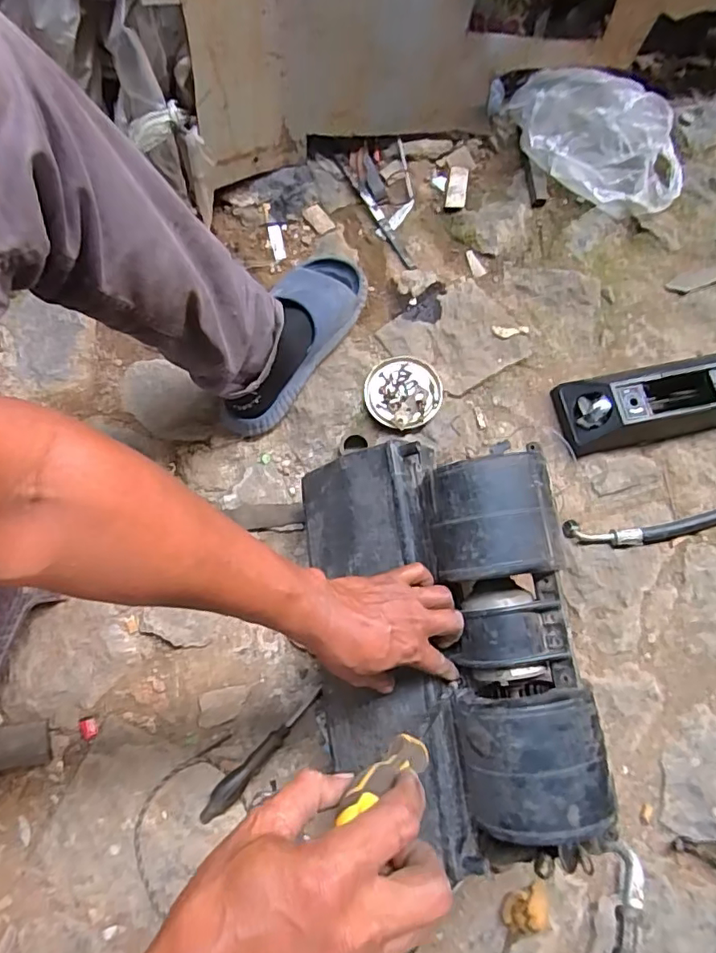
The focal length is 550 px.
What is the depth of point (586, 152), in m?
0.770
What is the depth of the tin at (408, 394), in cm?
77.4
